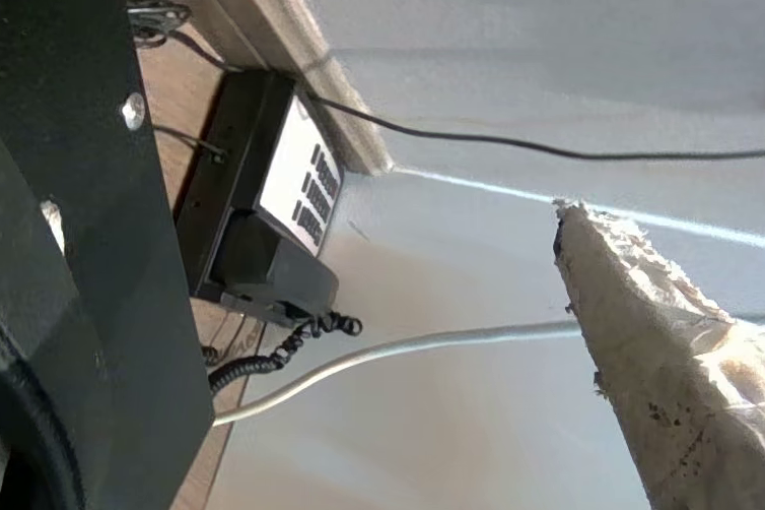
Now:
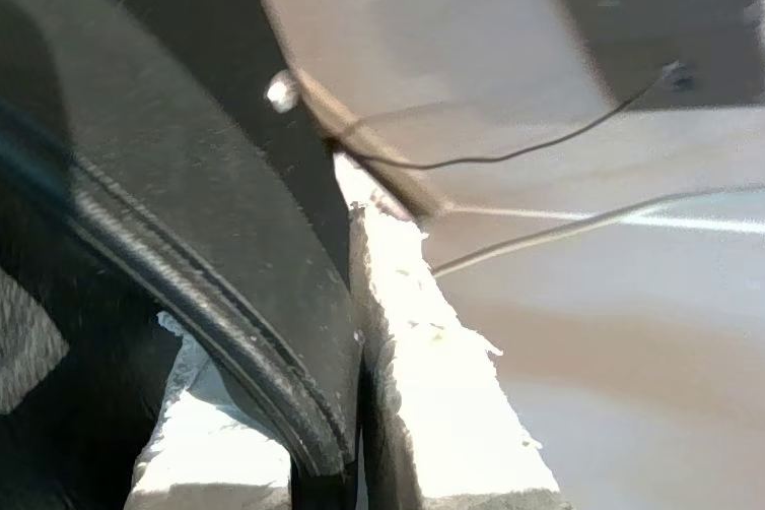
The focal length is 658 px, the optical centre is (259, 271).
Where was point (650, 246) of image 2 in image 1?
[727, 242]
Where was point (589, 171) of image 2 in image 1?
out of view
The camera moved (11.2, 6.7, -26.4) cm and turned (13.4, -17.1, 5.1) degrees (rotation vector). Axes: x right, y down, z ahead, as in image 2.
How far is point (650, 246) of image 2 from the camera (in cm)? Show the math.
Same point in image 1: (727, 242)
Lens distortion: small
With the camera's turn undone = (727, 242) rotated by (-13.4, 17.1, -5.1) degrees = (1127, 347)
Parallax in x = 1127 - 650 = 477 px
Pixels from centre = 1127 - 259 = 868 px
Depth = (focal length * move right - pixels from centre * move ahead) / parallax = (658 * 11.2 - 868 * (-26.4)) / 477 = (7369.6 - (-22915.2)) / 477 = 30284.8 / 477 = 63.5 cm
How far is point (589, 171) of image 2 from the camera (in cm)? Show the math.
Same point in image 1: out of view, so can't triangulate
Depth by eye ≈ 53.3 cm
